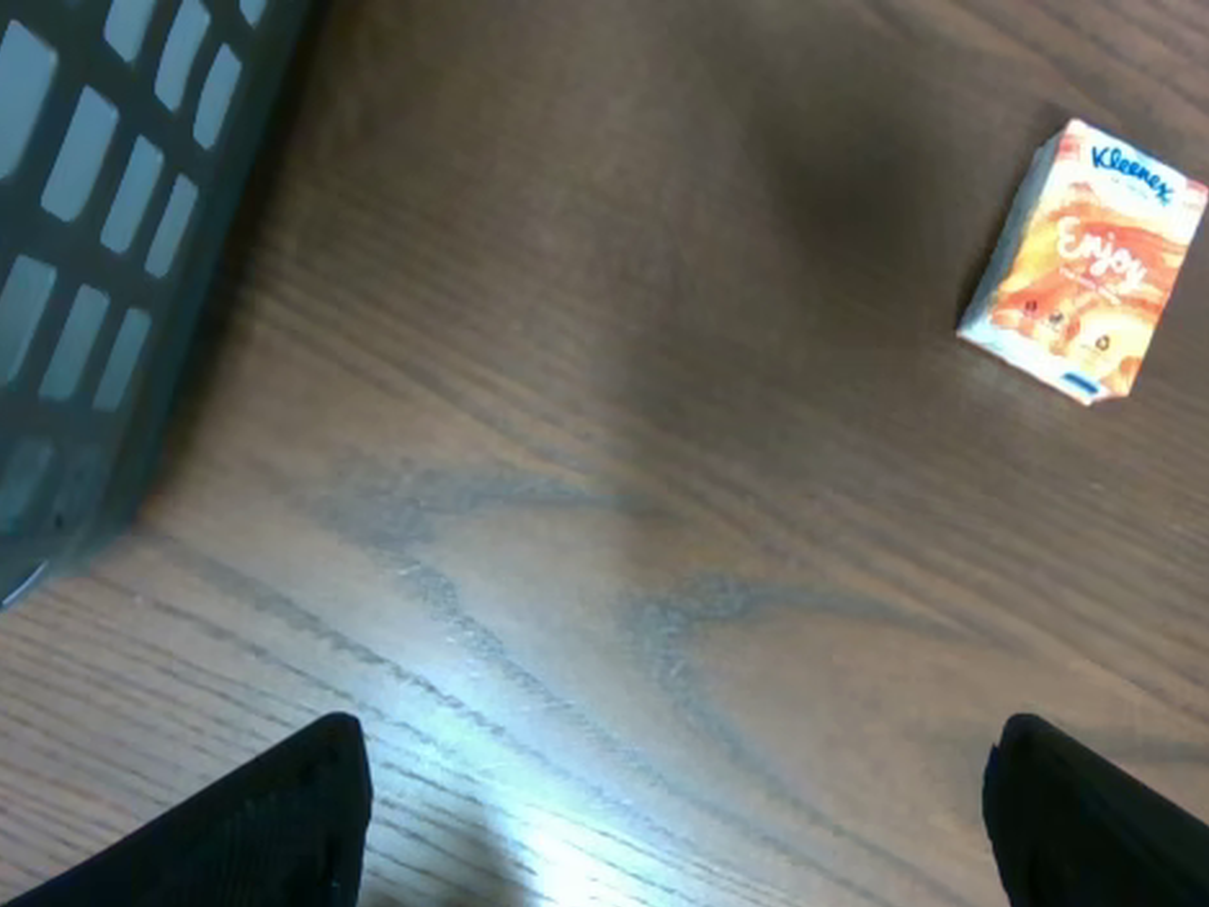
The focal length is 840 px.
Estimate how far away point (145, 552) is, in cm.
25.4
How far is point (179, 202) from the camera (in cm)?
21.1
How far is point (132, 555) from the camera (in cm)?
25.4
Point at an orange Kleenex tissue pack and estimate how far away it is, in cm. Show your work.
Location: (1071, 297)
Endpoints: (1037, 377), (1136, 150)
Apparent size = sqrt((1136 - 1037)^2 + (377 - 150)^2) = 248 px
True size ≈ 7.5 cm
Depth = focal length * true size / apparent size = 840 * 7.5 / 248 = 25.4 cm
